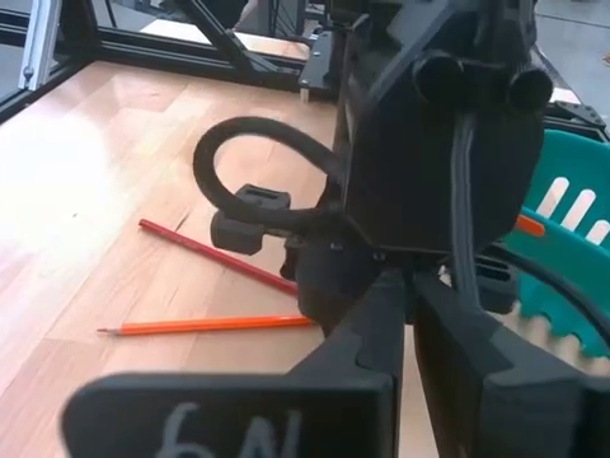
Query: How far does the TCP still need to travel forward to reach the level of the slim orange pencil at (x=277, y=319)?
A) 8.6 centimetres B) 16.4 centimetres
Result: B
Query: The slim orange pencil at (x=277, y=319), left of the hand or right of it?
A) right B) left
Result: B
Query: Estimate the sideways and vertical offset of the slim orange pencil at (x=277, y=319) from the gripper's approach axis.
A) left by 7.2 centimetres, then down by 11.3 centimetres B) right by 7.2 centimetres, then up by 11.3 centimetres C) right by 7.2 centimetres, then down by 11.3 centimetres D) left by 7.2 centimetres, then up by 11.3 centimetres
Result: A
